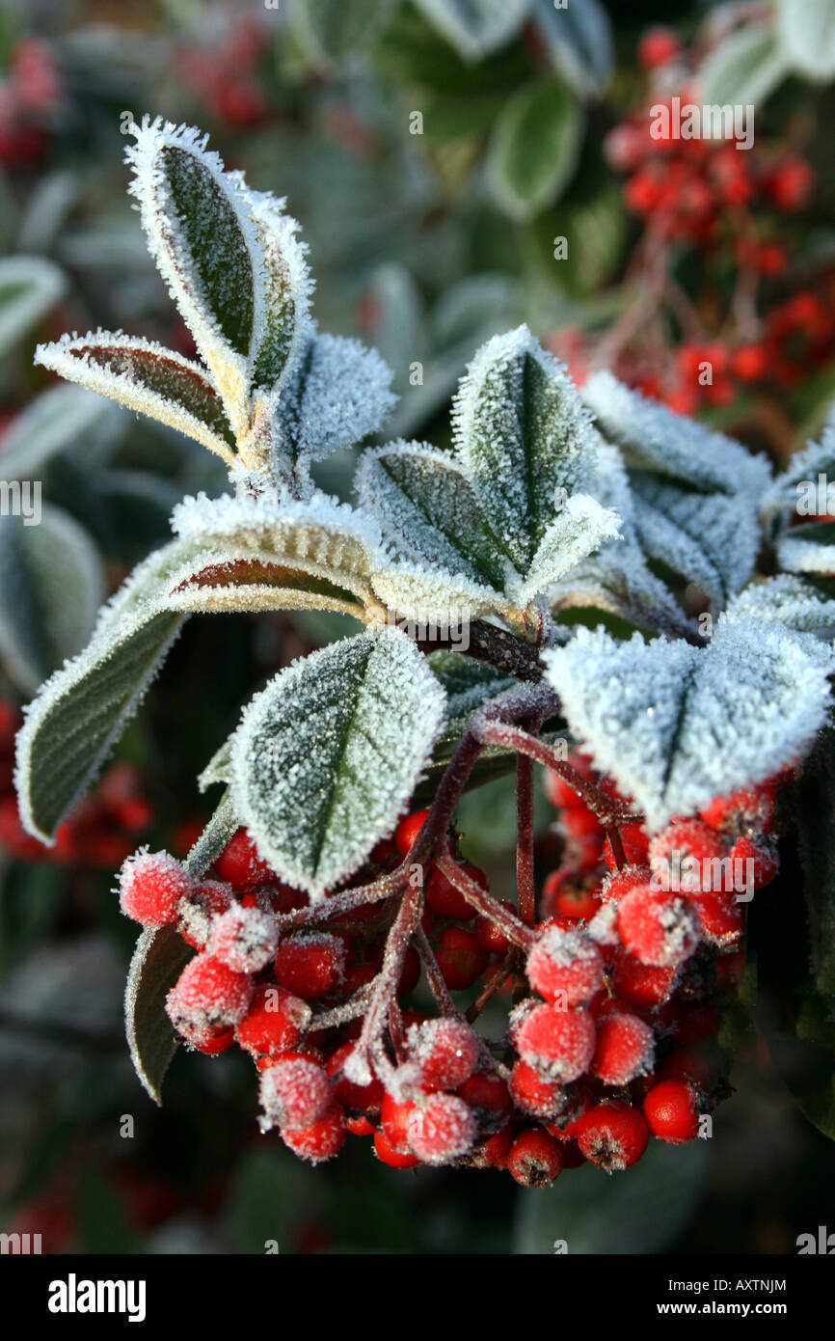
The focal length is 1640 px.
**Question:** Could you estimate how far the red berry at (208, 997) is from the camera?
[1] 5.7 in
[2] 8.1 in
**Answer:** 1

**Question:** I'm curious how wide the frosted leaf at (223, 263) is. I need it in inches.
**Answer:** 0.5 in.

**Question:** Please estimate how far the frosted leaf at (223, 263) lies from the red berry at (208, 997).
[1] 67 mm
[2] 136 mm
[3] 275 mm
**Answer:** 1

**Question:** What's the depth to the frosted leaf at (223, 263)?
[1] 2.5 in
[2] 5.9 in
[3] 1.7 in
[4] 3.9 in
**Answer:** 2

